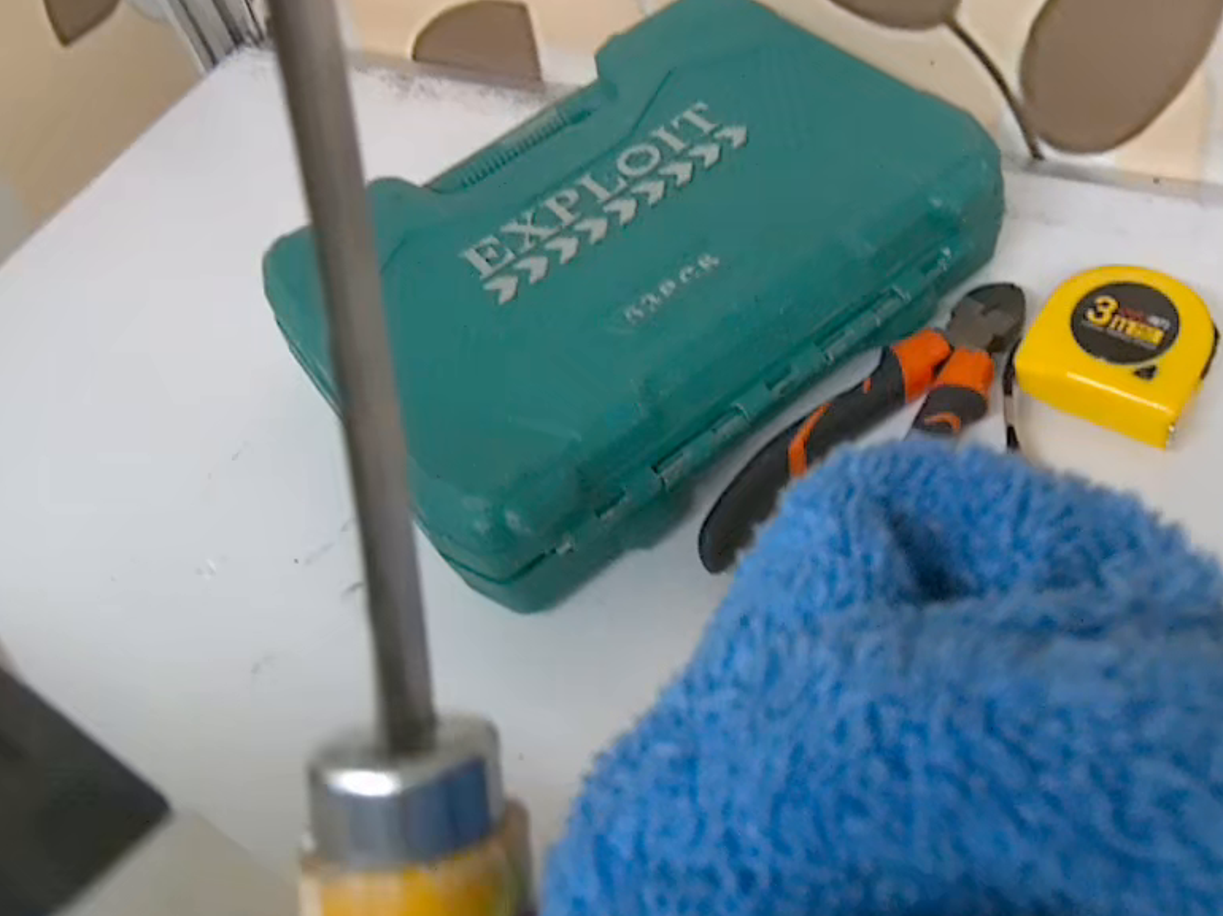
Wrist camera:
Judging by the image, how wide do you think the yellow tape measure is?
0.058 metres
